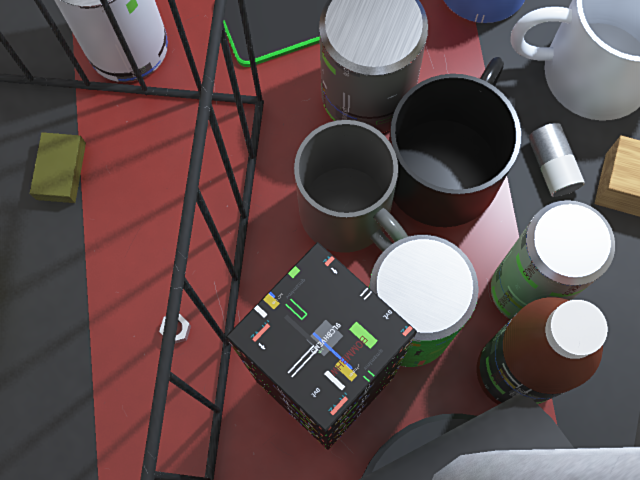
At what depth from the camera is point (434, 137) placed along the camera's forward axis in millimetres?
684

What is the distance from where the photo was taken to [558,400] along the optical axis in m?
0.631

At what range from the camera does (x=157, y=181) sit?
68.2 cm

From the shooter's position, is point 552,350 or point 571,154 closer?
point 552,350

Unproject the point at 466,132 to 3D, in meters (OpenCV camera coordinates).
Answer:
(0.114, -0.084, 0.685)

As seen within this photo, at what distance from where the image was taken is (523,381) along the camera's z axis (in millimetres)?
525

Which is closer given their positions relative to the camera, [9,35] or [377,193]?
[377,193]

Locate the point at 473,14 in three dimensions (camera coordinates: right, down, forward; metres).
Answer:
(0.123, -0.180, 0.701)

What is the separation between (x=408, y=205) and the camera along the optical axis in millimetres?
651

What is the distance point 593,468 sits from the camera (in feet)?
0.773

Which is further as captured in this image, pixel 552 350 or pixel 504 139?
pixel 504 139

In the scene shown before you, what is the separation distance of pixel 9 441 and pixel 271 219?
249 millimetres

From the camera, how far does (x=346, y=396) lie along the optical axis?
44.2cm

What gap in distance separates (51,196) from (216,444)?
225mm

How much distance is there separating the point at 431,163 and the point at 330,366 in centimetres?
27.5

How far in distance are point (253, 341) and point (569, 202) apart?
21.7 centimetres

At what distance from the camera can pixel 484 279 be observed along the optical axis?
2.152 feet
